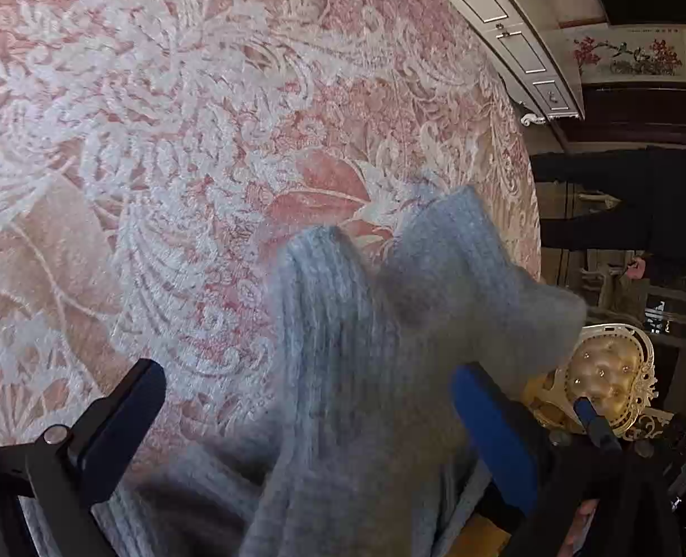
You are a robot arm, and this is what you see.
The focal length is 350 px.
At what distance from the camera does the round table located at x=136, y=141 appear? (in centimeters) roughly 10.3 cm
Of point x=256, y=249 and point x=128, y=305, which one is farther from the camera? point x=256, y=249
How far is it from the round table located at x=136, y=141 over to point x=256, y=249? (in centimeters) roughly 6.7 cm
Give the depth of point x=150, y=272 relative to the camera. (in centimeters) roughly 11.5 cm
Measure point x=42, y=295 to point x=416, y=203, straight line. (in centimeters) roughly 19.5 cm
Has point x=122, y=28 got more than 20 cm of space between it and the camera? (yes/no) no
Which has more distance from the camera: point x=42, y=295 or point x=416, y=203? point x=416, y=203
